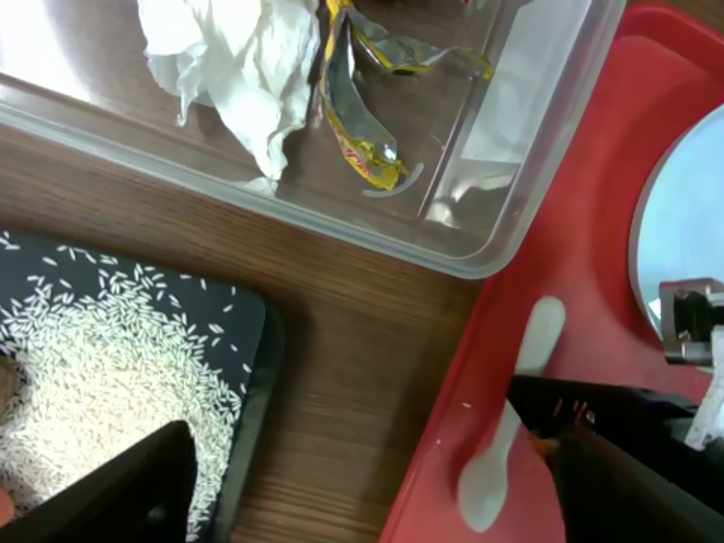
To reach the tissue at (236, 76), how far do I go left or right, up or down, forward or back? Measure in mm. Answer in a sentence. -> Measured from the fingertips in the gripper frame, the tissue at (236, 76) lies 66 millimetres to the left, 55 millimetres up and 174 millimetres forward.
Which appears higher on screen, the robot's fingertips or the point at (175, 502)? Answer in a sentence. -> In the image, the robot's fingertips appear higher than the point at (175, 502).
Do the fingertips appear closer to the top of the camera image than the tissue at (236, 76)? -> No.
